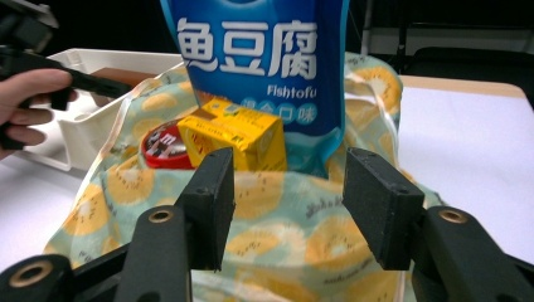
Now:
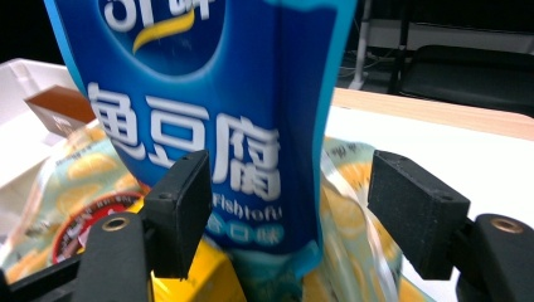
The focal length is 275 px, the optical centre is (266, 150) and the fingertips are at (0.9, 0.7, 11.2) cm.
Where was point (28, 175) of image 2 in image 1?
[111, 109]
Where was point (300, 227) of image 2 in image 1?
[328, 112]
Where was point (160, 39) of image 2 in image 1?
out of view
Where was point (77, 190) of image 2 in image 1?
[146, 121]
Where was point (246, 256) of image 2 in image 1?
[289, 135]
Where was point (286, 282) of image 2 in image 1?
[315, 164]
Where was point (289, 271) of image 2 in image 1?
[317, 155]
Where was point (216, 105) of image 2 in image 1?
[274, 18]
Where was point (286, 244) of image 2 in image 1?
[317, 124]
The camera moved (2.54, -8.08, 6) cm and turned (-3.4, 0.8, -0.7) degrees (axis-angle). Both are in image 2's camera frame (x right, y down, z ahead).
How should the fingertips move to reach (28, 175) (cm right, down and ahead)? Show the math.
Match in image 1: (111, 109)
Lens distortion: small
Without the rotation = (111, 109) rotated by (3.4, -0.8, 0.7) degrees = (105, 90)
Shift in y = 90 - 175 = -85 px
Pixels from centre = 90 - 150 = -60 px
Depth = (focal length * move down - pixels from centre * move ahead) / shift = (275 * (-8.08) - (-60) * 6) / (-85) = (-2222 - (-360)) / (-85) = -1862 / (-85) = 21.9 cm
Right of the camera ≈ -19.2 cm
Down from the camera ≈ 2.0 cm
Offset = (right, down, depth) - fingertips = (-19.2, 2.0, 21.9) - (0.9, 0.7, 11.2) = (-20.1, 1.3, 10.7) cm
Would the fingertips close on that exact spot? no
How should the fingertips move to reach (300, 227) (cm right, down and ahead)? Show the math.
Match in image 1: (328, 112)
Lens distortion: small
Without the rotation = (328, 112) rotated by (3.4, -0.8, 0.7) degrees = (325, 96)
Shift in y = 96 - 227 = -131 px
Pixels from centre = 96 - 150 = -54 px
Depth = (focal length * move down - pixels from centre * move ahead) / shift = (275 * (-8.08) - (-54) * 6) / (-131) = (-2222 - (-324)) / (-131) = -1898 / (-131) = 14.5 cm
Right of the camera = (x - centre x) * depth / focal length = (300 - 266) * 14.5 / 275 = 1.8 cm
Down from the camera = (y - centre y) * depth / focal length = (227 - 150) * 14.5 / 275 = 4.1 cm
Offset = (right, down, depth) - fingertips = (1.8, 4.1, 14.5) - (0.9, 0.7, 11.2) = (0.9, 3.4, 3.3) cm
Would the fingertips close on that exact spot? no
